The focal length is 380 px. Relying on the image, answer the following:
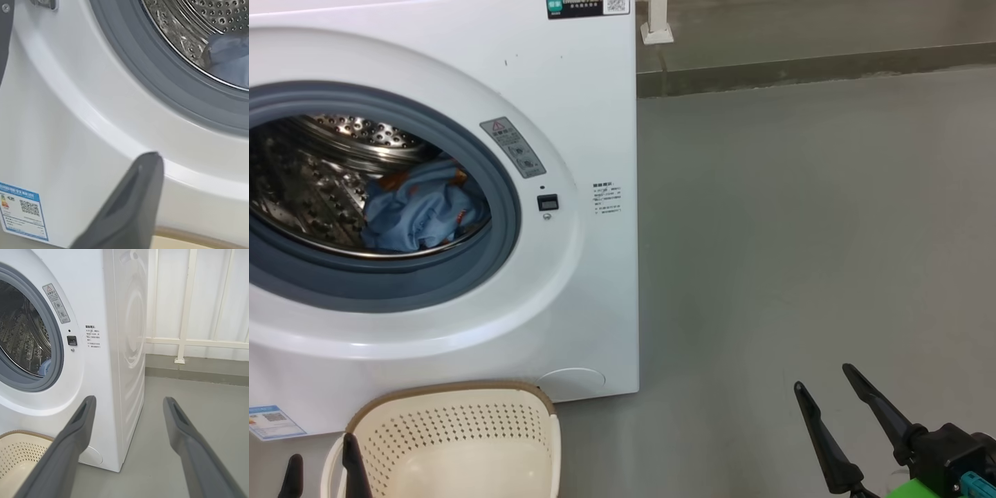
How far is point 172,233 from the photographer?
18.32 inches

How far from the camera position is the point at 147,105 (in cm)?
39.6

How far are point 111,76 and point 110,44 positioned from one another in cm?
3.5

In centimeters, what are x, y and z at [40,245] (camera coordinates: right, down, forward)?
(-11.3, 17.3, 61.8)

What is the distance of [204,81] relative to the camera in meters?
0.399

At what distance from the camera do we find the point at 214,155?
0.403 m

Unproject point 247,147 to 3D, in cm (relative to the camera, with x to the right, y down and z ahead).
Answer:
(12.5, 2.6, 38.0)

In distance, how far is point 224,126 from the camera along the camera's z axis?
1.239ft

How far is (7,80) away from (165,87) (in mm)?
156

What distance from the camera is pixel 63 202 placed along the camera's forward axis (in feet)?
1.684

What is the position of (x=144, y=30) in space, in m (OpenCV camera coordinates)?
(0.018, -0.091, 0.375)

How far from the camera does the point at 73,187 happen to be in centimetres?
48.9

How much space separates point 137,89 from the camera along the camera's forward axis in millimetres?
389

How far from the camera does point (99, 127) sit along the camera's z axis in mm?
421
